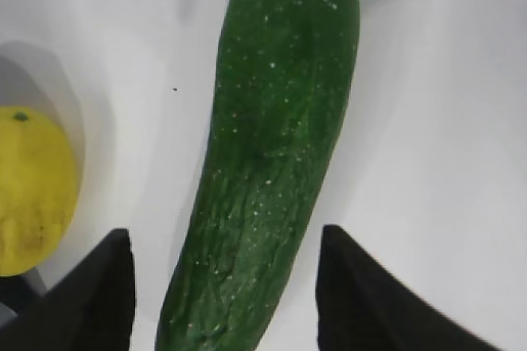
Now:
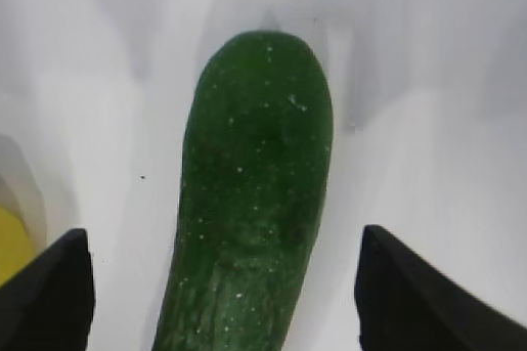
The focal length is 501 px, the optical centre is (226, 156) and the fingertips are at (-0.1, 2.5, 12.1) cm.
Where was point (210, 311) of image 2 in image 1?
[241, 198]
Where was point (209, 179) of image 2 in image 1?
[243, 76]
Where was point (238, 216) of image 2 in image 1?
[269, 109]
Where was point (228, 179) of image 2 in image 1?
[261, 74]
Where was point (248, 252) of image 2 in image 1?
[277, 142]
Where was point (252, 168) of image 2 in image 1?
[284, 63]
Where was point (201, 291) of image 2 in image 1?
[233, 180]
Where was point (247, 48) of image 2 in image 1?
out of view
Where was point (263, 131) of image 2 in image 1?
[296, 27]
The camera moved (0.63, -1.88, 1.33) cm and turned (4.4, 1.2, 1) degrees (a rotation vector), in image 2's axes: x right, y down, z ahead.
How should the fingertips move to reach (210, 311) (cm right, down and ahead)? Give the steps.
Match in image 1: (241, 198)
Lens distortion: small
Without the rotation = (241, 198) rotated by (-4.4, -1.2, -1) degrees = (232, 237)
Parallax in y = 237 − 311 = -74 px
Pixels from centre = 237 − 156 = 81 px
Depth = (focal length × move down − pixels from centre × move ahead) / parallax = (501 × (-1.88) − 81 × 1.33) / (-74) = (-941.88 − 107.73) / (-74) = -1049.61 / (-74) = 14.2 cm
Right of the camera = (x − centre x) × depth / focal length = (210 − 226) × 14.2 / 501 = -0.5 cm
Down from the camera = (y − centre y) × depth / focal length = (311 − 156) × 14.2 / 501 = 4.4 cm
Offset = (right, down, depth) − fingertips = (-0.5, 4.4, 14.2) − (-0.1, 2.5, 12.1) = (-0.4, 1.9, 2.1) cm
Would closing now pinch that exact spot? no
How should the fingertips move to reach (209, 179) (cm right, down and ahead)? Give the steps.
Match in image 1: (243, 76)
Lens distortion: small
Without the rotation = (243, 76) rotated by (-4.4, -1.2, -1) degrees = (231, 115)
Parallax in y = 115 − 179 = -64 px
Pixels from centre = 115 − 156 = -41 px
Depth = (focal length × move down − pixels from centre × move ahead) / parallax = (501 × (-1.88) − (-41) × 1.33) / (-64) = (-941.88 − (-54.53)) / (-64) = -887.35 / (-64) = 13.9 cm
Right of the camera = (x − centre x) × depth / focal length = (209 − 226) × 13.9 / 501 = -0.5 cm
Down from the camera = (y − centre y) × depth / focal length = (179 − 156) × 13.9 / 501 = 0.6 cm
Offset = (right, down, depth) − fingertips = (-0.5, 0.6, 13.9) − (-0.1, 2.5, 12.1) = (-0.4, -1.9, 1.8) cm
Would closing now pinch that exact spot? no
